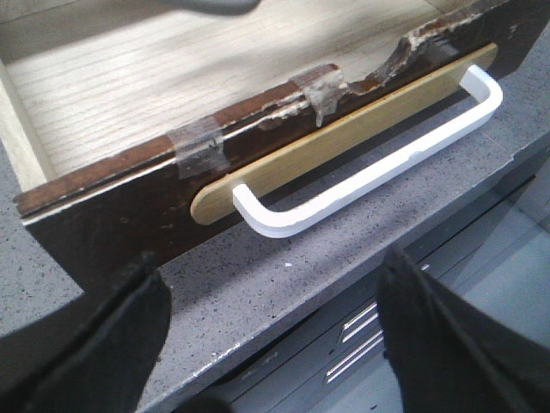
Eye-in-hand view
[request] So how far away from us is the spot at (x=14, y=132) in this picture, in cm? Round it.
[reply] ~18 centimetres
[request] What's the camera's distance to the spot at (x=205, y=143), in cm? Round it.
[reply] ~16 centimetres
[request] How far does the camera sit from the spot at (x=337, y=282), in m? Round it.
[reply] ~0.33 metres
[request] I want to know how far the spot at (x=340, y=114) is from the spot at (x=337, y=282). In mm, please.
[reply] ~172 millimetres
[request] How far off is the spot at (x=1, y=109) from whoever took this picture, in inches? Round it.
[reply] ~7 inches
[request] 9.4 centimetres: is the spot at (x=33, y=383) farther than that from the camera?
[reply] no
